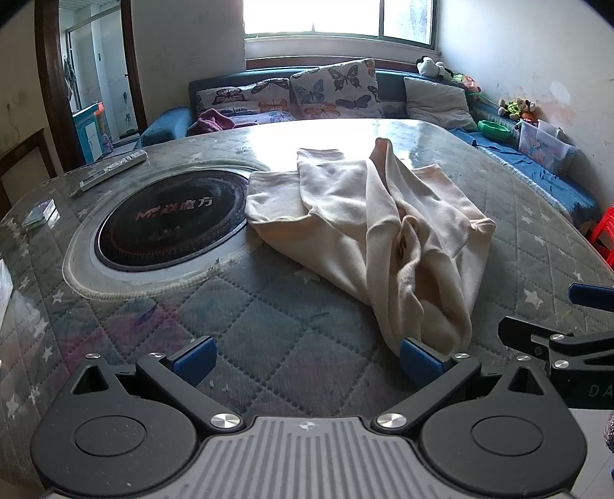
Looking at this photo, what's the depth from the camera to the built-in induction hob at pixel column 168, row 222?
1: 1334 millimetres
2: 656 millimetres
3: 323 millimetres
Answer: 3
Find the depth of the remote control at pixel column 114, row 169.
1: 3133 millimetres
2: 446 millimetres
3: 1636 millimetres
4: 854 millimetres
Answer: 2
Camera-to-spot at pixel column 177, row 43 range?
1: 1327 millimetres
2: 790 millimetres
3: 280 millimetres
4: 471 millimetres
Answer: 1
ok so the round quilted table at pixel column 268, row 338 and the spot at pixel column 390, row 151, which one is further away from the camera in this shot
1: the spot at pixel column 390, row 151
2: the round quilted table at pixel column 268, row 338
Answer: 1
